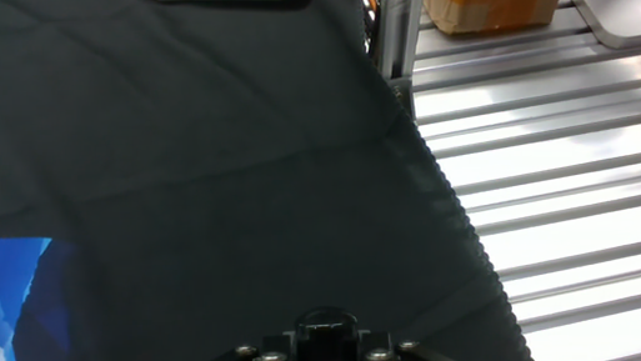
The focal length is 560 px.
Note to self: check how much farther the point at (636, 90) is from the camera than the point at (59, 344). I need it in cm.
12.3
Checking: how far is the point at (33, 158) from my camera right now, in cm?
49.0
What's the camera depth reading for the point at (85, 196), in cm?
46.7
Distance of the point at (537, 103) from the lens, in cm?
51.6
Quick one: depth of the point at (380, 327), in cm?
39.9
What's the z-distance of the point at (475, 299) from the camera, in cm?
40.8
